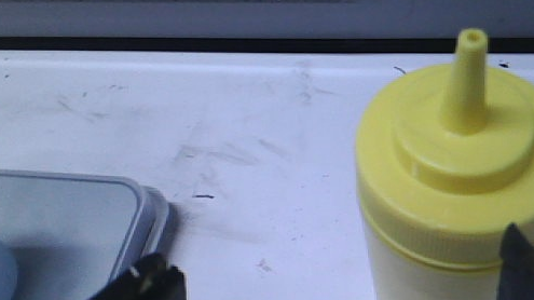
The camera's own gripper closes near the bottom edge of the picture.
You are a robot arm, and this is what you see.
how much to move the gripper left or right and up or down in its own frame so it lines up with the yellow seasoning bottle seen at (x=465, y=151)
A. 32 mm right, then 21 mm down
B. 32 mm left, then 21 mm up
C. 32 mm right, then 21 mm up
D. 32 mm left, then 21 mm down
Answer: C. 32 mm right, then 21 mm up
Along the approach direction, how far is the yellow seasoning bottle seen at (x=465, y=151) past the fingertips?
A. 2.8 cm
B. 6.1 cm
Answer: A. 2.8 cm
